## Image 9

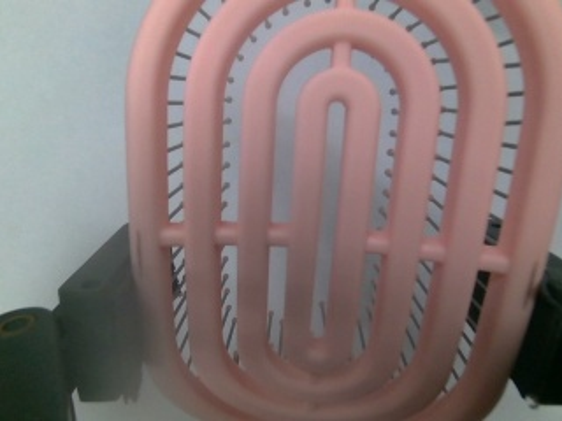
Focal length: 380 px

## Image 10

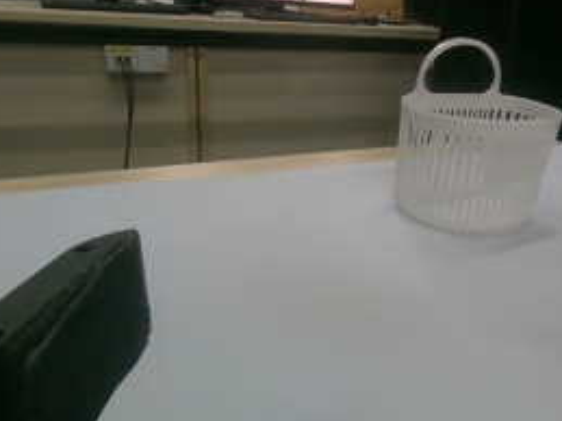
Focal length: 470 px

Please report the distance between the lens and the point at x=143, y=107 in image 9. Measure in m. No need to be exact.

I'd say 0.07 meters.

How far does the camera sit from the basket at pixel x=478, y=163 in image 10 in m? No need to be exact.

Somewhere near 0.34 meters.

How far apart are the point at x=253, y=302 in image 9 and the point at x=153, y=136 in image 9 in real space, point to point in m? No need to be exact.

Looks like 0.04 meters.

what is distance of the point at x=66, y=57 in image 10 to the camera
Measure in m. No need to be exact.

It's roughly 1.33 meters from the lens.

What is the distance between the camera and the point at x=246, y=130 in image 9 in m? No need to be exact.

0.06 meters, roughly.

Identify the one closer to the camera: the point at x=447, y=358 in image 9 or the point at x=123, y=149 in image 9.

Closer: the point at x=447, y=358 in image 9

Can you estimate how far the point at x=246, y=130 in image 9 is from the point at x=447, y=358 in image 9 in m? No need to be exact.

Around 0.06 meters.

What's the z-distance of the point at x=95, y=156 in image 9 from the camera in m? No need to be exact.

It's about 0.17 meters away.

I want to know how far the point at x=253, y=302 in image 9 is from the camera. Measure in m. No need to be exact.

Close to 0.07 meters.

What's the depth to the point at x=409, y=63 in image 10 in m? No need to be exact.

The depth is 1.73 meters.

